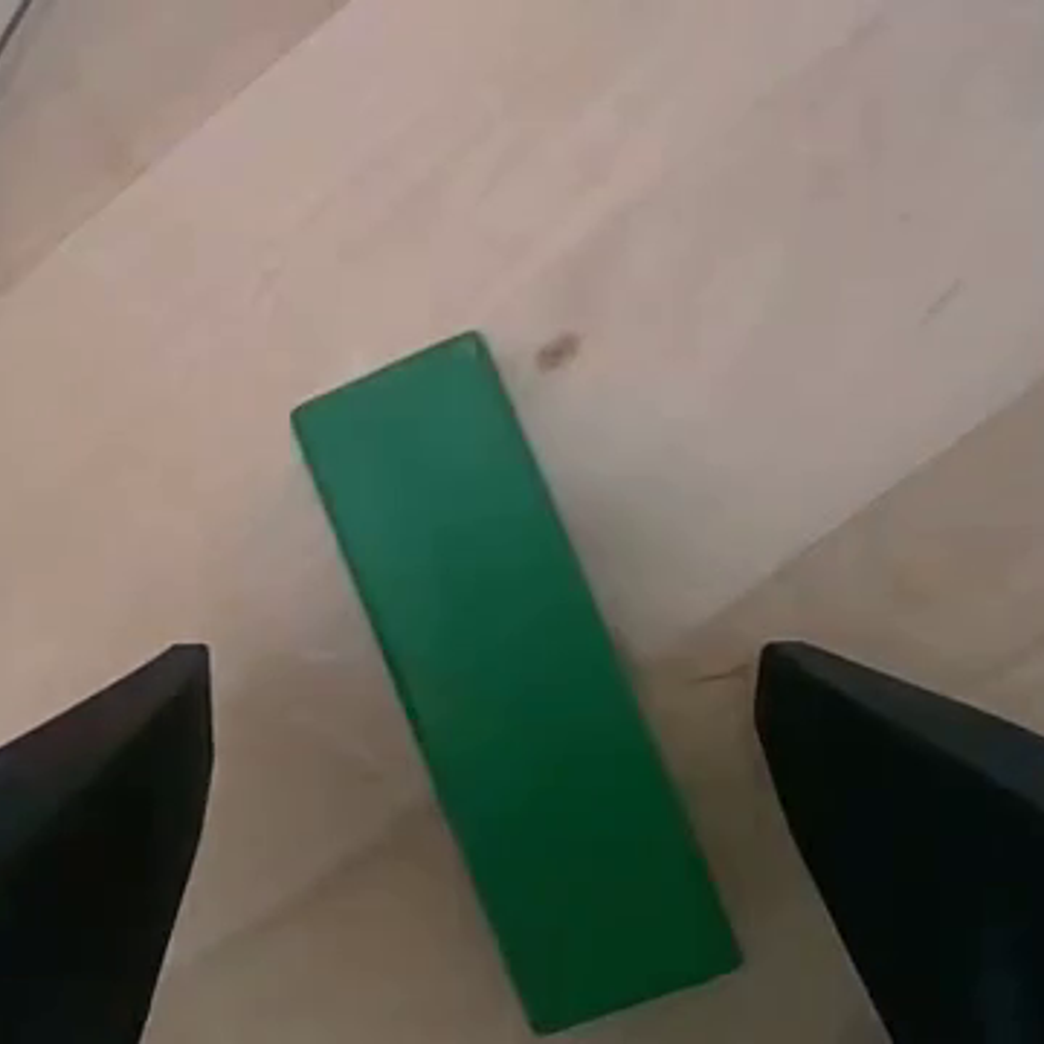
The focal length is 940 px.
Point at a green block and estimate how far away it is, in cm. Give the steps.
Pixel: (561, 798)
Edge pixels: (413, 726), (610, 647)
Size in the image = √((610 - 413)² + (726 - 647)²) = 212 px
Actual size ≈ 2.4 cm
Depth = focal length · actual size / size in the image = 940 · 2.4 / 212 = 10.6 cm
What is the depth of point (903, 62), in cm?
11.9
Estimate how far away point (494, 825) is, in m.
0.11
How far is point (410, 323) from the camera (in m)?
0.13
